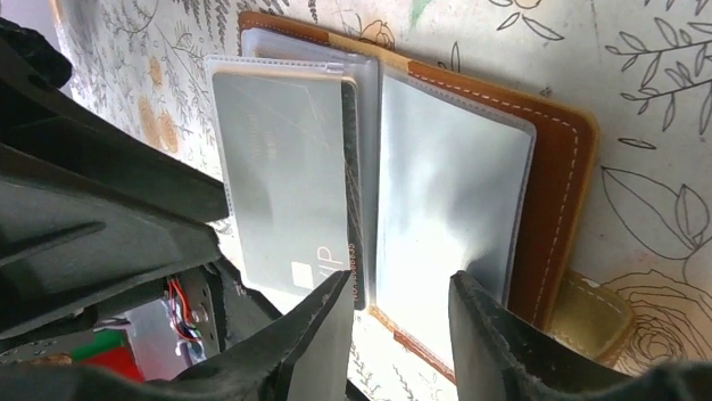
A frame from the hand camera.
Before grasping the grey credit card @ (286, 109), does the gripper need to go left?

yep

Distance from the jaw tips to the grey credit card @ (286, 109) along the approach axis? [m] Number only.

0.048

